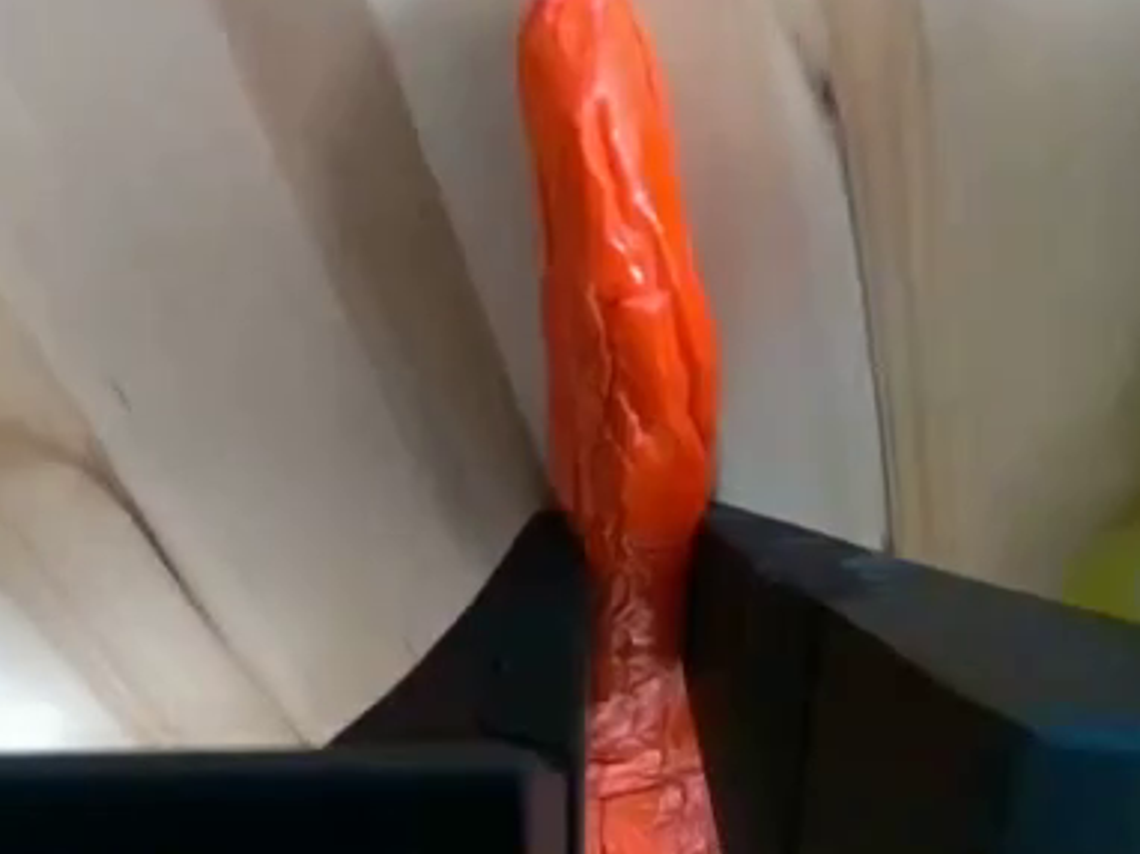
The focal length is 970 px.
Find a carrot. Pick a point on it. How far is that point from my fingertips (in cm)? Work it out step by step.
Where the fingertips would meet: pixel (626, 548), depth ≈ 10.9 cm
Carrot: pixel (622, 294), depth ≈ 8.5 cm
Forward = object depth - fingertip depth = 8.5 - 10.9 = -2.4 cm
Right of the fingertips ≈ -0.3 cm
Down from the fingertips ≈ -2.6 cm
Distance = √(forward² + right² + down²) = √((-2.4)² + (-0.3)² + (-2.6)²) = 3.6 cm
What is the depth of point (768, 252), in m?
0.095
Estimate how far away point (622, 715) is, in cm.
10.1
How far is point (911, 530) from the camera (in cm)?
11.7
